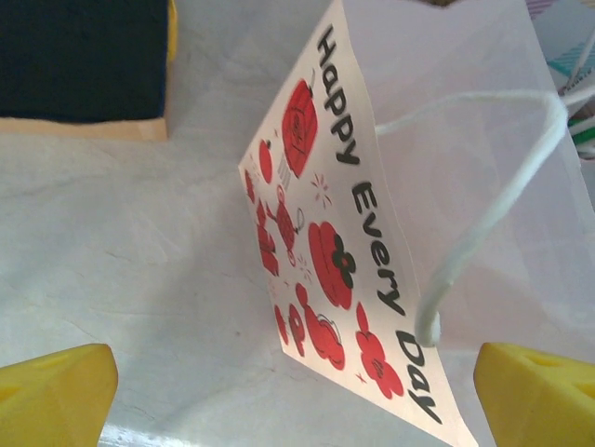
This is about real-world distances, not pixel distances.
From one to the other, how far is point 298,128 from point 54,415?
184 mm

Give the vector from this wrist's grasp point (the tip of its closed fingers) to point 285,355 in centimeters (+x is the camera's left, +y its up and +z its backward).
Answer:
(0.8, -10.5, -29.9)

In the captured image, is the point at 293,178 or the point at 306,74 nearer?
the point at 306,74

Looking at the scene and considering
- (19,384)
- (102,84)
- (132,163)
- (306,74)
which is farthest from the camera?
(132,163)

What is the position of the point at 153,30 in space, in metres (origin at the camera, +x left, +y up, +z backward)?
(0.136, 0.191, -0.356)

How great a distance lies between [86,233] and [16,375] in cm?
31.6

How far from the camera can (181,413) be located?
354 millimetres

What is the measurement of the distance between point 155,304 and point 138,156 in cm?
15.3

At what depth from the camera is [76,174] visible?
35.8 cm

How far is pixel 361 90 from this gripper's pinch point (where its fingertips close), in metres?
0.11

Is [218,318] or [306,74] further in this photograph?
[218,318]

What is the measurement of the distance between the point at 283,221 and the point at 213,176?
0.469 ft

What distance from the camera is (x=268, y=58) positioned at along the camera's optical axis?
437 mm

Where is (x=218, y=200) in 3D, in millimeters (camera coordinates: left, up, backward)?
(79, 26, -395)

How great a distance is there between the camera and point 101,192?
362 mm

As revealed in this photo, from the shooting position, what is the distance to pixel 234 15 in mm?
433

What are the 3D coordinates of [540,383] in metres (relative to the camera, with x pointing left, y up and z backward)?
(-0.048, -0.031, -0.070)

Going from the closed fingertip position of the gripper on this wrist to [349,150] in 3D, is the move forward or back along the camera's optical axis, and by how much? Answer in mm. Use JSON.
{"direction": "forward", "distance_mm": 78}

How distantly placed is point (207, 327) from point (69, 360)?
0.31 m

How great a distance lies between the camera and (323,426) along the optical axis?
0.39 m

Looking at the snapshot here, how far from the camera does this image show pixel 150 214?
373 millimetres

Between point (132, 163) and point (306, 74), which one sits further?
point (132, 163)

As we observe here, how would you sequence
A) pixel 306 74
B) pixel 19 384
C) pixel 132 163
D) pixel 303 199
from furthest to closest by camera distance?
pixel 132 163, pixel 303 199, pixel 306 74, pixel 19 384

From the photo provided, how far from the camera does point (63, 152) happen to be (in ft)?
1.17

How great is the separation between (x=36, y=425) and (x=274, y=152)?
22.8 cm

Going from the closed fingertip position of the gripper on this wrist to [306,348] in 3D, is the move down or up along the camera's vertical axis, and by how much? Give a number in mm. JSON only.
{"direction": "down", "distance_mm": 68}

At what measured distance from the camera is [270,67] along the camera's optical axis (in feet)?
1.43
